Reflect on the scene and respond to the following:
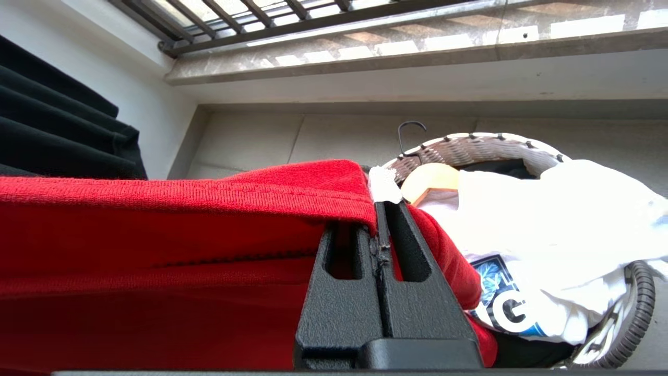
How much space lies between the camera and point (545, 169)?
49.4 centimetres

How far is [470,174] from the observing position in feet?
1.69

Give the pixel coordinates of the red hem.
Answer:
[334, 209]

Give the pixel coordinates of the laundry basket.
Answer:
(469, 149)

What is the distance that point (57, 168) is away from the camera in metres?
0.51
